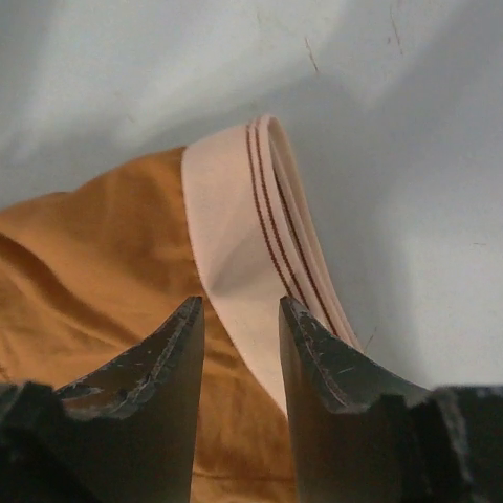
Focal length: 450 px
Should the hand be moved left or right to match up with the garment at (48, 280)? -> left
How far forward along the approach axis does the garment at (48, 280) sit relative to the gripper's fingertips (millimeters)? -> about 38 millimeters
